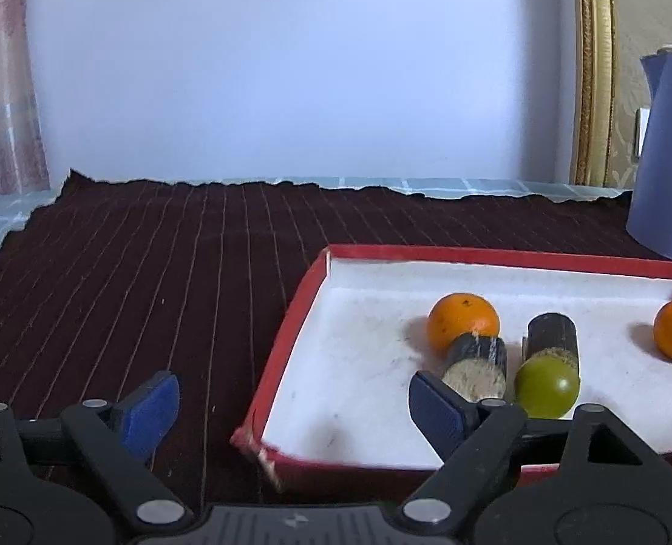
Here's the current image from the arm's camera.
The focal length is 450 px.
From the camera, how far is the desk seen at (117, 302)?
0.322 m

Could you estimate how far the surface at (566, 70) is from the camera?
0.718 m

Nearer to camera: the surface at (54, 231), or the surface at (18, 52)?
the surface at (54, 231)

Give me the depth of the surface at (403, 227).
0.464 m

